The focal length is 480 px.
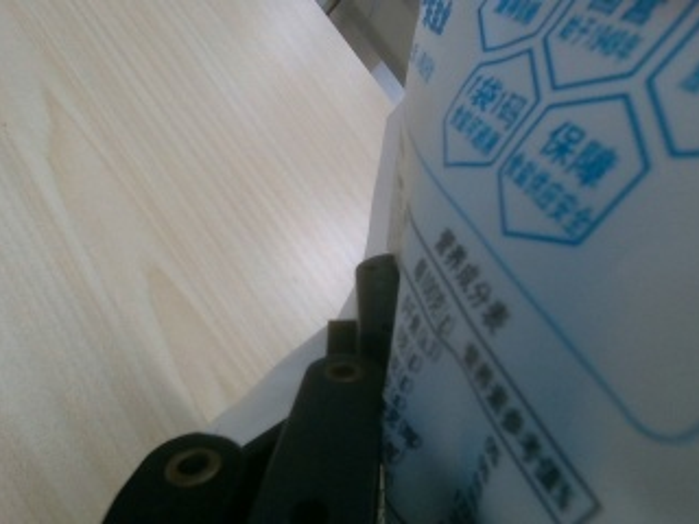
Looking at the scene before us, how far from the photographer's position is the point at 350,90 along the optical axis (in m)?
0.410

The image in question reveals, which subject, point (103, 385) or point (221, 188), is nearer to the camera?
point (103, 385)

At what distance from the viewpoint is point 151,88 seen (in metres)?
0.237

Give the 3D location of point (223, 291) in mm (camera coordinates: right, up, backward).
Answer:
(-53, -12, -200)

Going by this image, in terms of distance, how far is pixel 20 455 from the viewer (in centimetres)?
12.4

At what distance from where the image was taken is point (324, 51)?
1.371 ft

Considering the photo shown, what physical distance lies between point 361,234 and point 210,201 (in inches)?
4.06

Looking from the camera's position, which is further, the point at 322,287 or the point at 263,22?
the point at 263,22

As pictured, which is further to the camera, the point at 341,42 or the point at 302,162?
the point at 341,42

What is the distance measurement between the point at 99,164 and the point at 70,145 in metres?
0.012

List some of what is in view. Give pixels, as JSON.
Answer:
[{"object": "white-and-blue packet", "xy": [632, 219]}]

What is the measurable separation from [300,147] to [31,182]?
0.164 metres

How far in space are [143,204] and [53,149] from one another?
37mm

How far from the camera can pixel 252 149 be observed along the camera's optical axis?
266mm

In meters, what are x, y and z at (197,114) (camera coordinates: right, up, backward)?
(-0.080, 0.078, -0.250)

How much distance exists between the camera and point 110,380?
150 mm

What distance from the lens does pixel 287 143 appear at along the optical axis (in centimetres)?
29.5

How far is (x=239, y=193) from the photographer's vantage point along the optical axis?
239mm
